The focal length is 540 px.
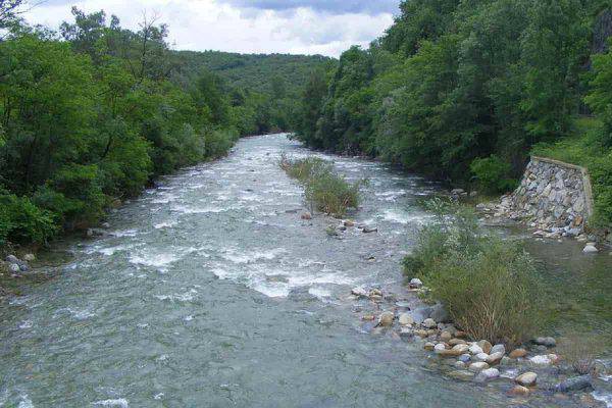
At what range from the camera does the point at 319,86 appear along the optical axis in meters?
74.9

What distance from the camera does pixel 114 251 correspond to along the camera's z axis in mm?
17016

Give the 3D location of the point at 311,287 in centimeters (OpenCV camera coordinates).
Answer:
(14, 205, 1345)

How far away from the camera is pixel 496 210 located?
23297 millimetres

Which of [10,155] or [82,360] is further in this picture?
[10,155]

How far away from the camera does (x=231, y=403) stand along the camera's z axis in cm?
809

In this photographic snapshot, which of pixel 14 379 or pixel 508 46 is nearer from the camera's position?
pixel 14 379

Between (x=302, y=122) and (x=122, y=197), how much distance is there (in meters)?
50.3

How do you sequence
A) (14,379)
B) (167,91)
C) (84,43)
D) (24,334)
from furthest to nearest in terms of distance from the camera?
(84,43)
(167,91)
(24,334)
(14,379)

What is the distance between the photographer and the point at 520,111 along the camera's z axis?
26703 millimetres

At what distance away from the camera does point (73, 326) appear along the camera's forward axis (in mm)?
10969

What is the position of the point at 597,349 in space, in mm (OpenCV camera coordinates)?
(5002, 2496, 9352)

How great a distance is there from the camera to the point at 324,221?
21.6 meters

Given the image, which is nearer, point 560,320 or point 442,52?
point 560,320

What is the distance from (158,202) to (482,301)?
65.2ft

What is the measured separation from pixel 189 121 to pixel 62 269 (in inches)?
1396

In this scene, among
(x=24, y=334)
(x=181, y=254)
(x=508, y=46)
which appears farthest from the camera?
(x=508, y=46)

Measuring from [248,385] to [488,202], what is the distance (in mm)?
19520

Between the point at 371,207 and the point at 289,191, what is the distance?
21.5ft

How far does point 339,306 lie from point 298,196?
16146 millimetres

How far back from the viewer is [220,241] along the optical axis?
60.5ft

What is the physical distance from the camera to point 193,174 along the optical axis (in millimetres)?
38938

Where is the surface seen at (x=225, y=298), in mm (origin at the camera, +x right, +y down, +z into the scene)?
(-1868, 2201, 12703)
